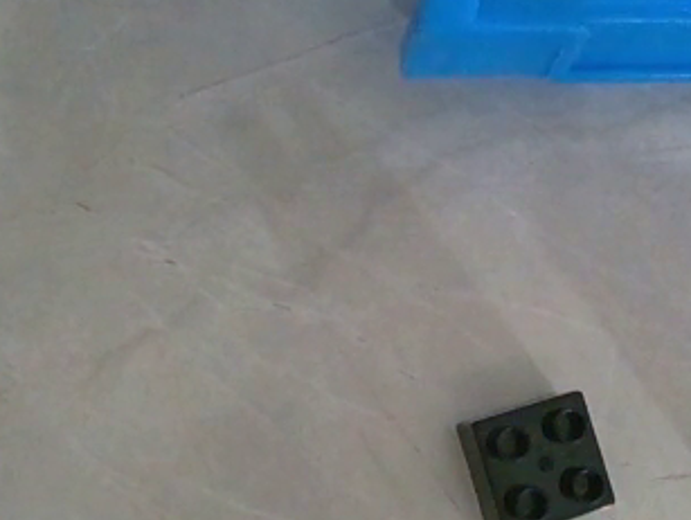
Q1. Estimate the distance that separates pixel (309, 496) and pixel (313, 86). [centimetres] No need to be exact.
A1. Close to 12 centimetres.

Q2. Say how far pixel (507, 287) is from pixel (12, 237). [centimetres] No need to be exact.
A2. My estimate is 14 centimetres.

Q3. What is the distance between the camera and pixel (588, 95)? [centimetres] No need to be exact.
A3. 27 centimetres or so.

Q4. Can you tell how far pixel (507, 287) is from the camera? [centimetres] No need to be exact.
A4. About 25 centimetres from the camera.

